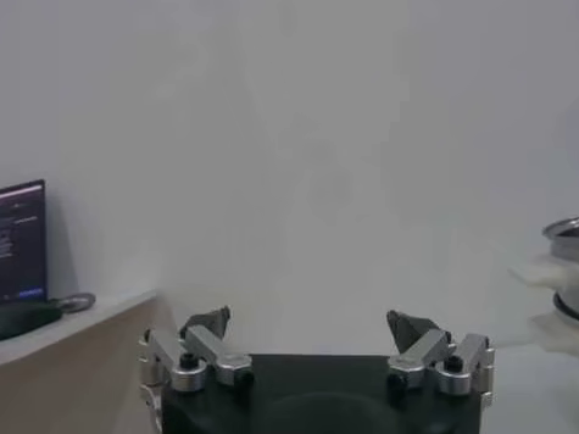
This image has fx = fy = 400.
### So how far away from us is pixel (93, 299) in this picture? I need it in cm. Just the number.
67.8

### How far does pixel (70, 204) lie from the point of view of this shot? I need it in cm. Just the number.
83.6

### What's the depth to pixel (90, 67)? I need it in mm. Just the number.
824

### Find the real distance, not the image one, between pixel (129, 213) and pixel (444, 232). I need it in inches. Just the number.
23.6

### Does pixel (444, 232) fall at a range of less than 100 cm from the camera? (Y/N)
Y

